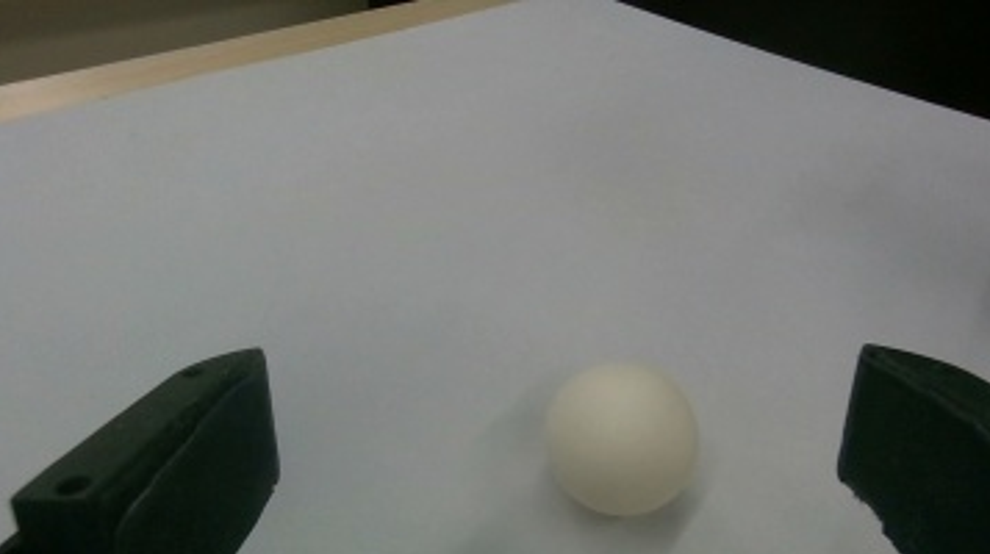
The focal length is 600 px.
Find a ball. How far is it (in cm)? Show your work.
Position in the image: (622, 439)
Opposite edges: (621, 364), (621, 516)
Apparent size = 516 - 364 = 152 px
True size ≈ 3.7 cm
Distance from the camera = focal length × true size / apparent size = 600 × 3.7 / 152 = 14.6 cm
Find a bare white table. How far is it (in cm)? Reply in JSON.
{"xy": [464, 209], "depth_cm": 26.2}
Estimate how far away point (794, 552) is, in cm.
15.8
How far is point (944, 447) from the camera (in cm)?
6.2
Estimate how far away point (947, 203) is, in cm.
30.5
